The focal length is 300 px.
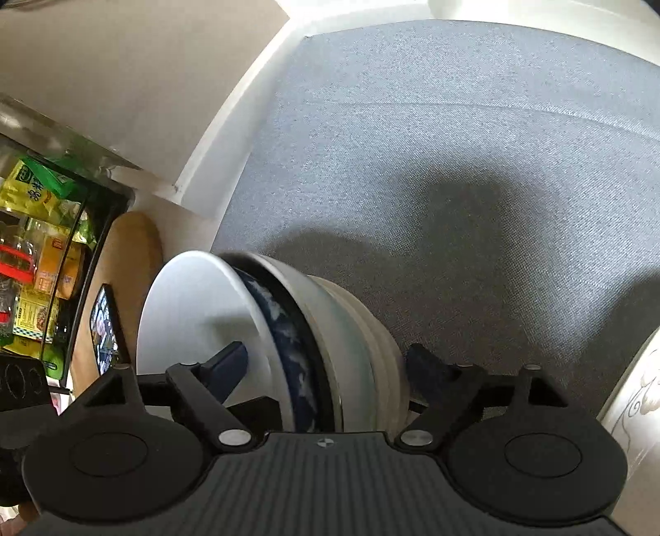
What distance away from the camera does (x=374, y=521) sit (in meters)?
0.036

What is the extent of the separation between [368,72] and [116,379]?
0.891 feet

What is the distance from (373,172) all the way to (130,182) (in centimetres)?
31.2

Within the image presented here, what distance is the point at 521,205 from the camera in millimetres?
148

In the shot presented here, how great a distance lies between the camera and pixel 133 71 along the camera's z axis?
169 millimetres

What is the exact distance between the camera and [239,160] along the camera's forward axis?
26.9 cm

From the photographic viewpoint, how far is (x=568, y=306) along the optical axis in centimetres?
12.2

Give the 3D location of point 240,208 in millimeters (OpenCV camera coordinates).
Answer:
(-71, -57, 254)

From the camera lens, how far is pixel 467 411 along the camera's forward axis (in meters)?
0.069

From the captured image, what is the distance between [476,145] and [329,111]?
126 mm

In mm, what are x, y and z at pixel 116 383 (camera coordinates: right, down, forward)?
(-62, 32, 74)

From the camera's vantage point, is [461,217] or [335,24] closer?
[461,217]

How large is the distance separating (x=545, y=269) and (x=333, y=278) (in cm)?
12.8

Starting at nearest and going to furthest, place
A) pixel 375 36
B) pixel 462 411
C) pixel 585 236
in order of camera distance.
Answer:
pixel 462 411 < pixel 585 236 < pixel 375 36

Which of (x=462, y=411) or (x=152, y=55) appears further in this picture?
(x=152, y=55)

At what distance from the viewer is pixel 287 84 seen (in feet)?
0.829

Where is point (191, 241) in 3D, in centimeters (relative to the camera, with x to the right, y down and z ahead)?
(-13.7, -3.5, 30.0)

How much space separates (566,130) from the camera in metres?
0.137

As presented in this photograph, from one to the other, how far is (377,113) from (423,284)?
139mm

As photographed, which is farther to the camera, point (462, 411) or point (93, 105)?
point (93, 105)

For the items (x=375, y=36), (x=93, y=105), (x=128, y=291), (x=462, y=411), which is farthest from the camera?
(x=128, y=291)

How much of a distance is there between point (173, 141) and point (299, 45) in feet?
0.541

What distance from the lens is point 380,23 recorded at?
0.691 feet
